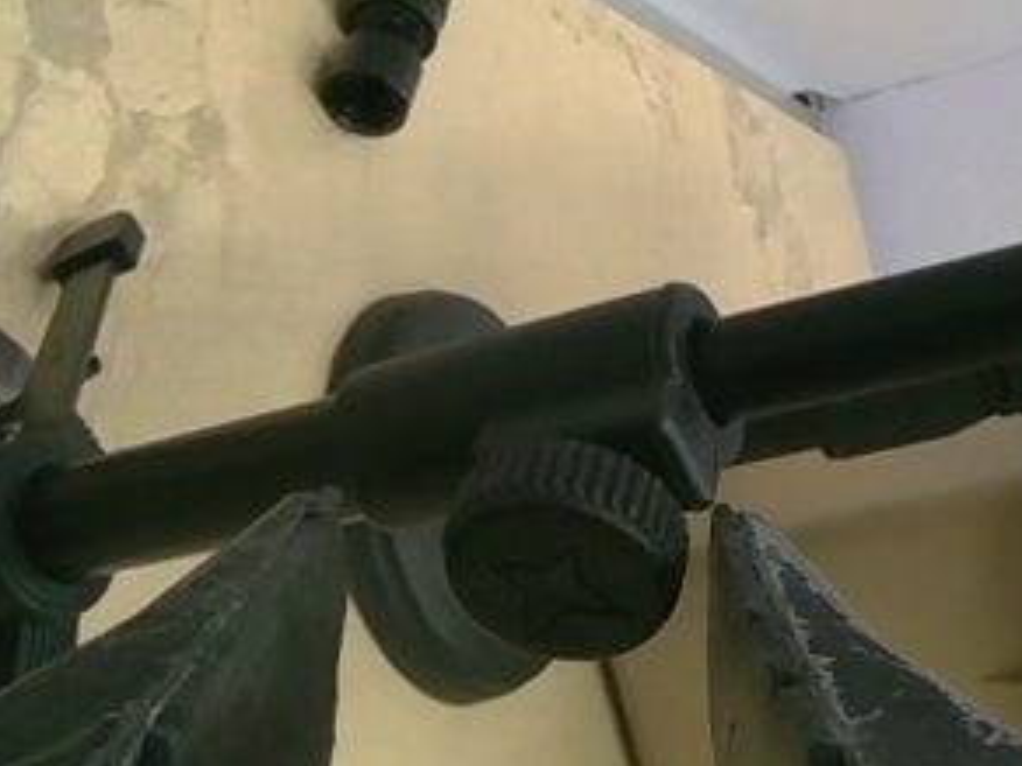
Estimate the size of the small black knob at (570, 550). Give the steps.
Real span ≈ 2.2 cm
Opposite edges: (446, 550), (684, 550)
Apparent span = 684 - 446 = 238 px
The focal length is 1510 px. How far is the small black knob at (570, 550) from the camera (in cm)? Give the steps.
Depth = focal length × real span / apparent span = 1510 × 2.2 / 238 = 14.0 cm
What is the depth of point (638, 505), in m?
0.132
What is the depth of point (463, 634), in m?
0.377
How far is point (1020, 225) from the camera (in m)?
0.952
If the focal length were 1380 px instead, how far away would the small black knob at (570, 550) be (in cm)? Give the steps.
Depth = focal length × real span / apparent span = 1380 × 2.2 / 238 = 12.8 cm
